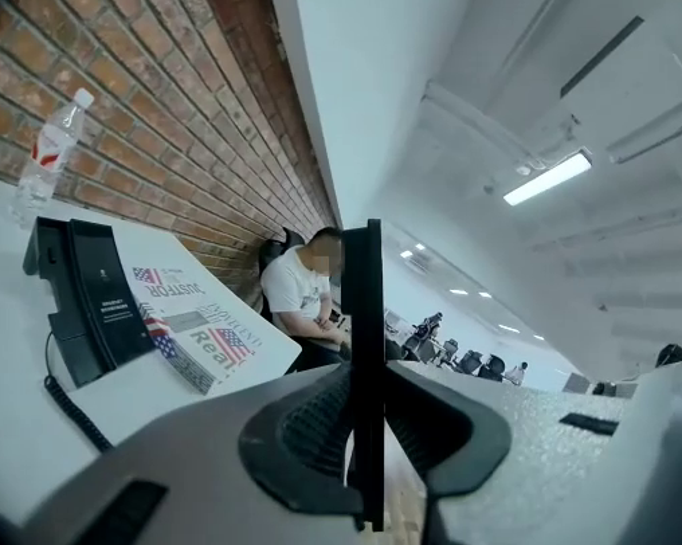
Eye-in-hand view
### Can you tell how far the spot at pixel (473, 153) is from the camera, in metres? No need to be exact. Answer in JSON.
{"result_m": 2.0}

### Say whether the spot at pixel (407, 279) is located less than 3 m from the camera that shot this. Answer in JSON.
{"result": false}

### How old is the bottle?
Can't tell from the photo

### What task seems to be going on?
Possibly handling a desk telephone

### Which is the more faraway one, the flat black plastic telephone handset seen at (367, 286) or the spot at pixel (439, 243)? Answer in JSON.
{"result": "spot at pixel (439, 243)"}

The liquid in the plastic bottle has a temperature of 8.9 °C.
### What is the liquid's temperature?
8.9 °C

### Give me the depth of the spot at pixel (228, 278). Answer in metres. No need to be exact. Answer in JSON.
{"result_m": 1.2}

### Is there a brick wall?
Yes, there is a brick wall.

